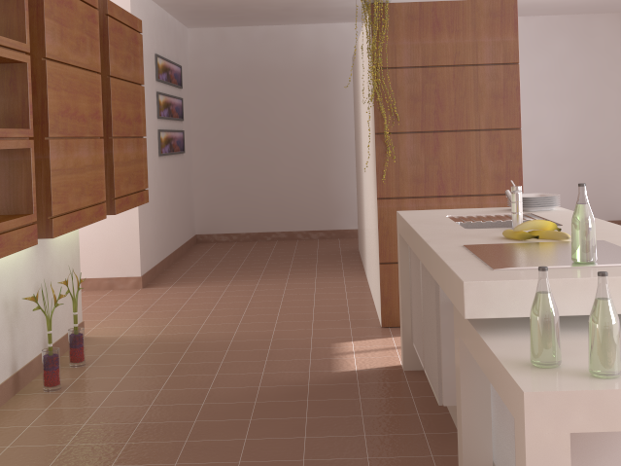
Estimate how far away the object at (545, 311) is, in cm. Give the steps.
Opposite edges: (543, 266), (545, 368)
Physical span ≈ 23.8 cm
Apparent span = √((545 - 543)² + (368 - 266)²) = 102 px
Focal length ≈ 860 px
Distance from the camera = focal length · physical span / apparent span = 860 · 23.8 / 102 = 200.7 cm
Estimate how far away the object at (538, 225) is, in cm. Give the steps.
Opposite edges: (512, 228), (559, 226)
Physical span ≈ 17.1 cm
Apparent span = √((559 - 512)² + (228 - 226)²) = 47 px
Distance from the camera = focal length · physical span / apparent span = 860 · 17.1 / 47 = 312.9 cm
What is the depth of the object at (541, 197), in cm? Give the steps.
Opposite edges: (523, 197), (560, 197)
Physical span ≈ 18.2 cm
Apparent span = 560 - 523 = 37 px
Distance from the camera = focal length · physical span / apparent span = 860 · 18.2 / 37 = 423.0 cm
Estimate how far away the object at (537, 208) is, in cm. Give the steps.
Opposite edges: (505, 207), (562, 208)
Physical span ≈ 28.1 cm
Apparent span = √((562 - 505)² + (208 - 207)²) = 57 px
Distance from the camera = focal length · physical span / apparent span = 860 · 28.1 / 57 = 424.0 cm
